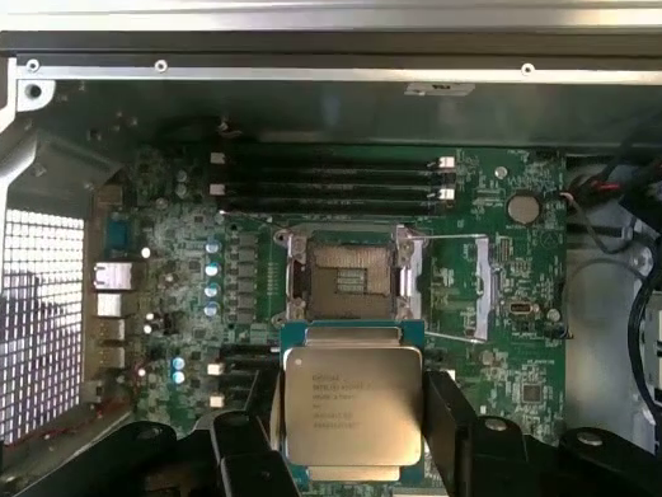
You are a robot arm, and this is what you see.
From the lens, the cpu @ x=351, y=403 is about 0.141 m away.
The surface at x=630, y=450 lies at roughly 0.097 m from the camera.
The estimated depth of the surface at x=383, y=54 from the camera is 0.189 m.
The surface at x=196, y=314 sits 0.336 m from the camera.
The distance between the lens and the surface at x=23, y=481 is 0.220 m.
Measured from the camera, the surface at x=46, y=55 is 0.188 m away.
